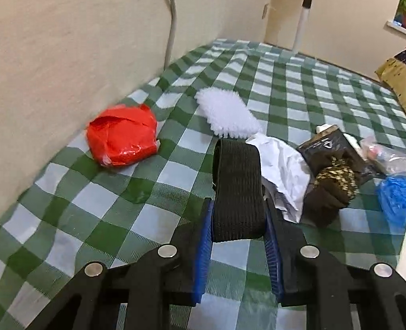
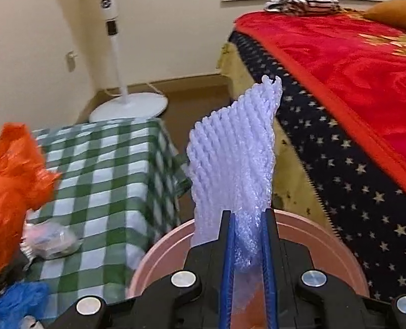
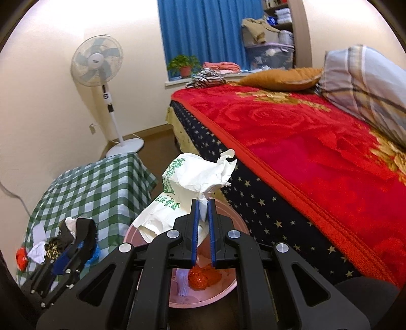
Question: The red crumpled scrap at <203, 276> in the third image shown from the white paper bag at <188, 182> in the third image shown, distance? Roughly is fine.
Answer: 39 centimetres.

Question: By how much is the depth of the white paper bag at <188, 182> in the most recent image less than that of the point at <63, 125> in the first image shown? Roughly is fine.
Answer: 9 centimetres.

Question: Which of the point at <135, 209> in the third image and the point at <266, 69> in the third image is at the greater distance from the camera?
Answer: The point at <266, 69> in the third image.

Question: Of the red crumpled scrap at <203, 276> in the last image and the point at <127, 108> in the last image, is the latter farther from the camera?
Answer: Yes.

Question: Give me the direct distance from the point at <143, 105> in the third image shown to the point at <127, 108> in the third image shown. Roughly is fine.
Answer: 17 centimetres.

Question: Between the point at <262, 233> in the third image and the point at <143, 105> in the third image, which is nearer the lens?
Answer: The point at <262, 233> in the third image.

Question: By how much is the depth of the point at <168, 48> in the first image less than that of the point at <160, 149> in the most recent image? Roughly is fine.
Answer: 91 centimetres.

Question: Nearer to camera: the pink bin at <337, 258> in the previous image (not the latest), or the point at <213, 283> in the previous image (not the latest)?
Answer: The point at <213, 283> in the previous image (not the latest).

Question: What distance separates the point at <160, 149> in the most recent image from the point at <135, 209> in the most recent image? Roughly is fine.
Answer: 97 centimetres.

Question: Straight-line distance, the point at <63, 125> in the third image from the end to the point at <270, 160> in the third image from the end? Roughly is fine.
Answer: 22 centimetres.

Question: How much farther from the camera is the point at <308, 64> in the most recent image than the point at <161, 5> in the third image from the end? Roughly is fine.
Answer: 128 centimetres.

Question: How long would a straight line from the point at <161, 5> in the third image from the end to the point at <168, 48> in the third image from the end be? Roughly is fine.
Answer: 8 centimetres.

